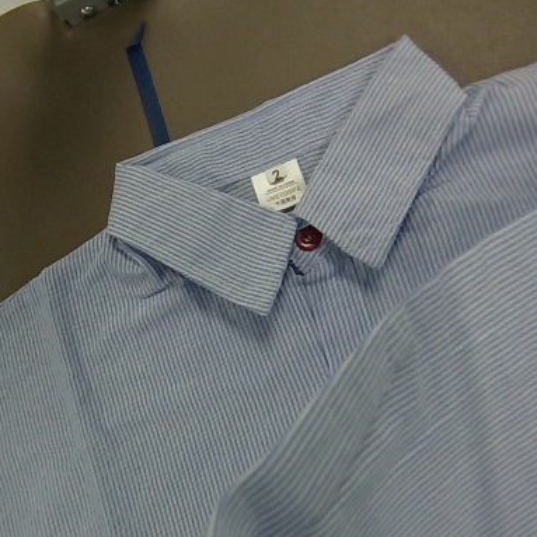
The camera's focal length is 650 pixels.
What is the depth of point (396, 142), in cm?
32.2
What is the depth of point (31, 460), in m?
0.364
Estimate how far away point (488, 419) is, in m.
0.276
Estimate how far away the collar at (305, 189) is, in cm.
31.9
